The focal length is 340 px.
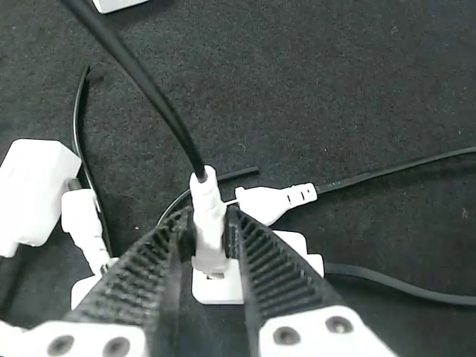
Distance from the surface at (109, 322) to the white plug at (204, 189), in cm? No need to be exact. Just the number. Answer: 5
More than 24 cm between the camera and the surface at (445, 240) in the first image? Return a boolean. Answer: false
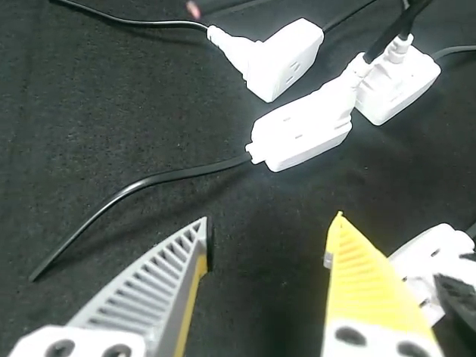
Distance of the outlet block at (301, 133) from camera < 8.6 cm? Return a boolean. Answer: false
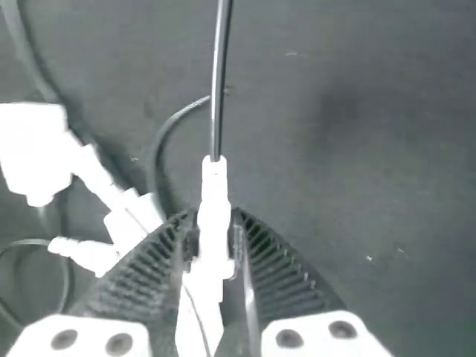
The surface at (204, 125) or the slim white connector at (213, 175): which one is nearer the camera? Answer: slim white connector at (213, 175)
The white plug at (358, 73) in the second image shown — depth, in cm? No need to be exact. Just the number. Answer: 16
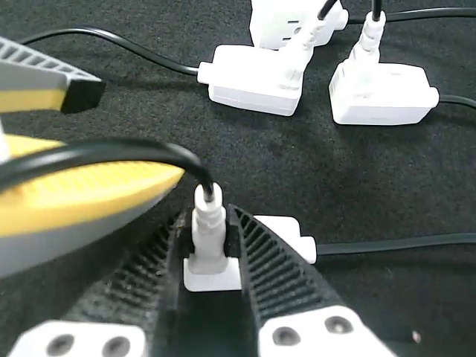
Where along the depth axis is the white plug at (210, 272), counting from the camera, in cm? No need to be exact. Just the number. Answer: 13
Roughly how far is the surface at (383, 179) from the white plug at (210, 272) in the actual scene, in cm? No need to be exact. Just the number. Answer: 10
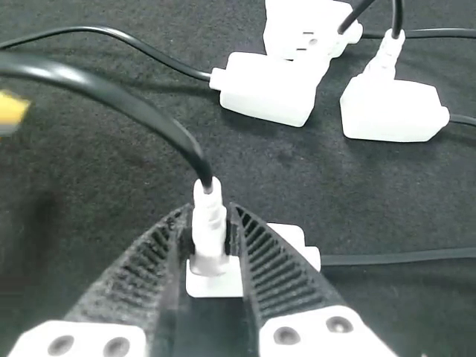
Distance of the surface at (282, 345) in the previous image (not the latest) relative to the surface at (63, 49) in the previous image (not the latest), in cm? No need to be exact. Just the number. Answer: 20
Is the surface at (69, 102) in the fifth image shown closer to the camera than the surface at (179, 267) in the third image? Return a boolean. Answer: false
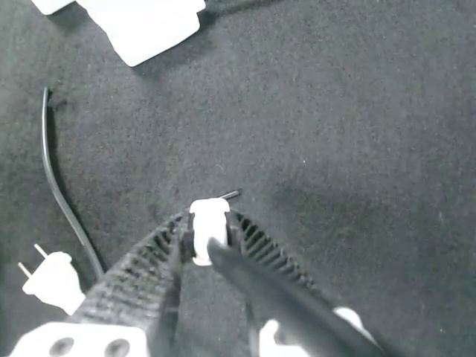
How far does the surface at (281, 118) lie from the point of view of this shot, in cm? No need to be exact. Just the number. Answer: 19
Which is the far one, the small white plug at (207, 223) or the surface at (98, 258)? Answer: surface at (98, 258)
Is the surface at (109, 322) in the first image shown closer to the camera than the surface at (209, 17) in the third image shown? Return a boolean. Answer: true
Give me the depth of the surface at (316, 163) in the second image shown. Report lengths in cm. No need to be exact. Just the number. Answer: 20
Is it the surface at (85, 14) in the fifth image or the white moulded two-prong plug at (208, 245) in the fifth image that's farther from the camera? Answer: surface at (85, 14) in the fifth image
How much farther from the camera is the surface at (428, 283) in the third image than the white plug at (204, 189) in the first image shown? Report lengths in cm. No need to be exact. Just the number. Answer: 9
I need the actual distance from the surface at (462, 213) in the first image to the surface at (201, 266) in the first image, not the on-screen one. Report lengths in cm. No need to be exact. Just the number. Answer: 13
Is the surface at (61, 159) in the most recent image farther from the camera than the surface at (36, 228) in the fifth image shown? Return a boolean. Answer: true
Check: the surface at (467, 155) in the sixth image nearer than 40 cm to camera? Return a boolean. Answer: true
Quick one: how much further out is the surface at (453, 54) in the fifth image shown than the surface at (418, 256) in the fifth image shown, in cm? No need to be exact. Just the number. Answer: 6
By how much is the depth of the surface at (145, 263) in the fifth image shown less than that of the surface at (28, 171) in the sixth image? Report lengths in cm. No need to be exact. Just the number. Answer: 10
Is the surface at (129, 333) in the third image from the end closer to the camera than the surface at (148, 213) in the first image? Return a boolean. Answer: true
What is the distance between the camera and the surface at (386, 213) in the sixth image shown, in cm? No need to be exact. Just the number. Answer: 18
